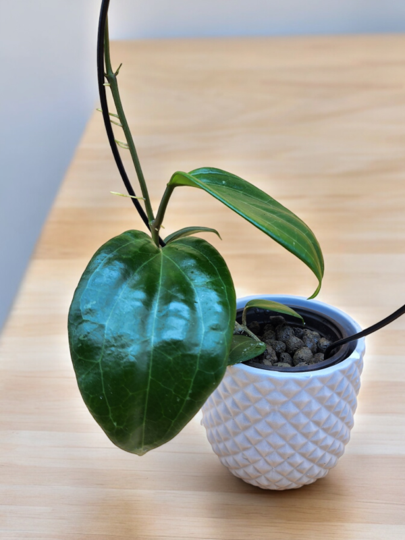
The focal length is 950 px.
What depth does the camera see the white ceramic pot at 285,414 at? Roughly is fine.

Its depth is about 551 millimetres.

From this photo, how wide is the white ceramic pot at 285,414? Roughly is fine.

Around 113 millimetres across.

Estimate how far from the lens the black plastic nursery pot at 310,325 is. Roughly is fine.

I'd say 603 millimetres.

